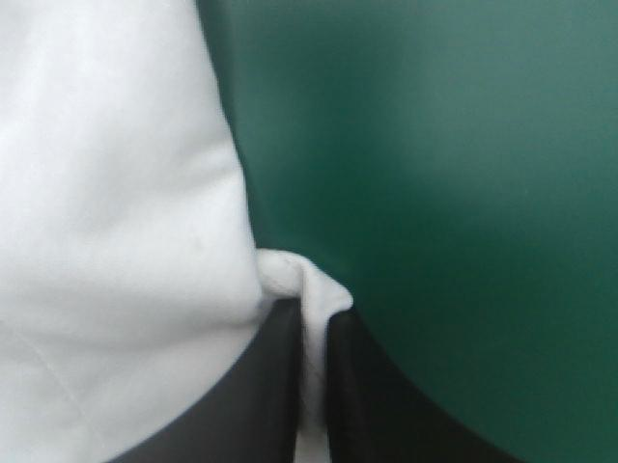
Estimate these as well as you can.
How far back from the lens is the T-shirt at pixel column 107, row 193? I need it in inches. Leave out the unit.
Answer: 4.2
Measure the straight-line distance from the surface at column 555, row 195 to the T-shirt at pixel column 107, row 193. I need it in inches. Leave out the unit.
Answer: 3.9
What is the direct line distance between the surface at column 510, row 62 and the surface at column 515, row 408? I need it in inches. Leave out the unit.
Answer: 3.5
